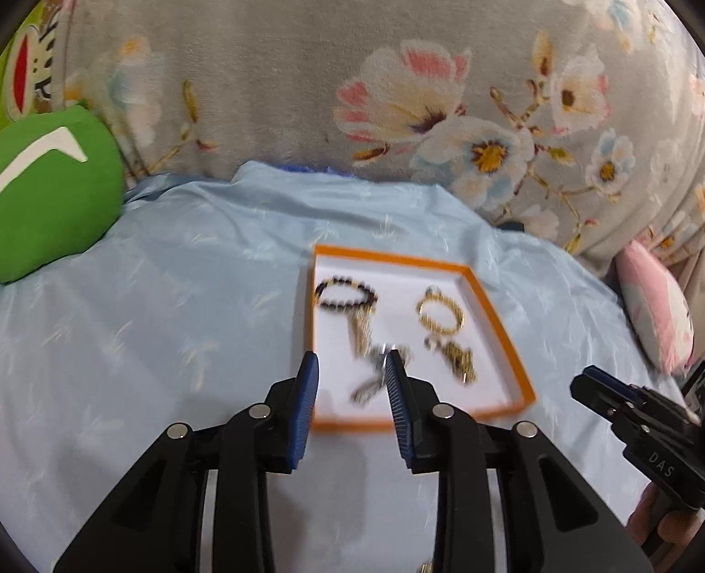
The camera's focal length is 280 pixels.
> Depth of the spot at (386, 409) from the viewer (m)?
Around 0.213m.
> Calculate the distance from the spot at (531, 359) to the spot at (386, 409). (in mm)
Somewhere around 212mm.
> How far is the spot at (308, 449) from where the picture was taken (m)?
About 0.174m from the camera.
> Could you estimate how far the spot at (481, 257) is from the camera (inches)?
15.0in or so.
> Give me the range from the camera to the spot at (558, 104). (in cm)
The depth is 29.2cm.
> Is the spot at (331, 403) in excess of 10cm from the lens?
yes
